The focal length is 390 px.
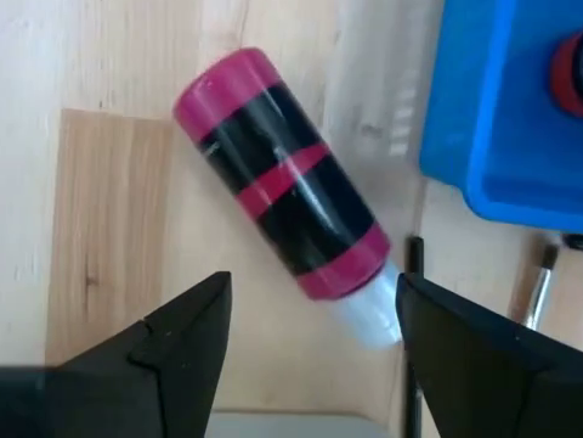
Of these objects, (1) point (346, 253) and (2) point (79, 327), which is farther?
(2) point (79, 327)

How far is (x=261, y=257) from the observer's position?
0.15 meters

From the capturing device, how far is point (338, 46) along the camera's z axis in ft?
0.47

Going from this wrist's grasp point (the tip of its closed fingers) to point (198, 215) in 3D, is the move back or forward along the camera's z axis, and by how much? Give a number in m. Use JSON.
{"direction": "forward", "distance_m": 0.032}

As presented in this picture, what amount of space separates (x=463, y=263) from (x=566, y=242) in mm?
44

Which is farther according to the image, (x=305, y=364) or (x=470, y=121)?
(x=305, y=364)

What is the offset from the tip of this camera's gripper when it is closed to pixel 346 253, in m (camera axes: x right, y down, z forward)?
(0.009, -0.009, 0.008)

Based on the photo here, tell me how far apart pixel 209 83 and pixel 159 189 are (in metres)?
0.05

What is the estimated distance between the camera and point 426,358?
0.294ft

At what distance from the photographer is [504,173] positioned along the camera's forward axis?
0.15 metres

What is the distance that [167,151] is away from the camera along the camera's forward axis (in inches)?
5.42

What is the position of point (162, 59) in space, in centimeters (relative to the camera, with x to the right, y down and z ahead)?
(-4.5, -5.5, 13.4)

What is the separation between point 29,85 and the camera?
0.13 metres

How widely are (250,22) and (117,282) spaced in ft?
0.34

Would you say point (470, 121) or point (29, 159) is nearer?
point (470, 121)

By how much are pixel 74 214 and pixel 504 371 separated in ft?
0.44

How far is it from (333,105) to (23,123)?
10.7 cm

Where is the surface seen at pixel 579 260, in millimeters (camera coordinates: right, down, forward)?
(119, 17, 165)

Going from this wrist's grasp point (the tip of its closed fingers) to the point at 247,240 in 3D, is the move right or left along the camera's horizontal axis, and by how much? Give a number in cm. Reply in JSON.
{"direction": "left", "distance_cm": 2.3}

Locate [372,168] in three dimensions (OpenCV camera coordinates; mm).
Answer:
(30, -19, 149)

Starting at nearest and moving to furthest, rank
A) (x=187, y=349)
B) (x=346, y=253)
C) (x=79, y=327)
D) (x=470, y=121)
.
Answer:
(x=187, y=349), (x=470, y=121), (x=346, y=253), (x=79, y=327)

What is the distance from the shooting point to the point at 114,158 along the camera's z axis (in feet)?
0.44

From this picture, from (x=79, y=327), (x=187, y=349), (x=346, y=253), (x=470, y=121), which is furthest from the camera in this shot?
(x=79, y=327)

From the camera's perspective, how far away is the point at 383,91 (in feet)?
0.48

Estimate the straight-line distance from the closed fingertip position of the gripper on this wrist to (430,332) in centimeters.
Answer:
3.3

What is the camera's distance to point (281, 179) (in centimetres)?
11.2

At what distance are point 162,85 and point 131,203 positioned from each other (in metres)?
0.04
